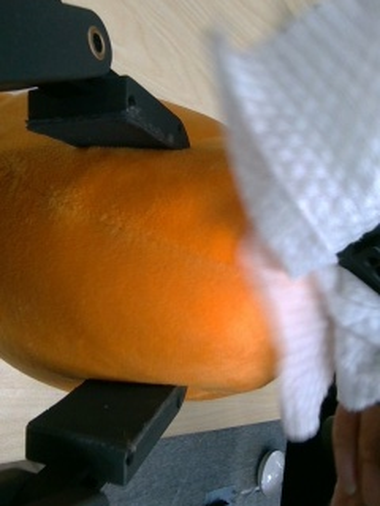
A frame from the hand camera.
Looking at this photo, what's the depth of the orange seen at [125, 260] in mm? 73
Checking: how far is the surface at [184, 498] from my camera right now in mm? 1153
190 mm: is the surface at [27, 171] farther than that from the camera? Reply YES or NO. NO.
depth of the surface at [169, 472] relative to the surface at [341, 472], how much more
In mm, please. 944
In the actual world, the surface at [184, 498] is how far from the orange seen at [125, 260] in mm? 1338
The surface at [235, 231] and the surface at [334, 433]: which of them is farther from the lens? surface at [334, 433]
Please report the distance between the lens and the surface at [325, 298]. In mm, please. 101
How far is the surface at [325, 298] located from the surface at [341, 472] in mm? 113
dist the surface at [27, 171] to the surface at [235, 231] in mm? 53
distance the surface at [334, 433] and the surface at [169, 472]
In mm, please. 1120
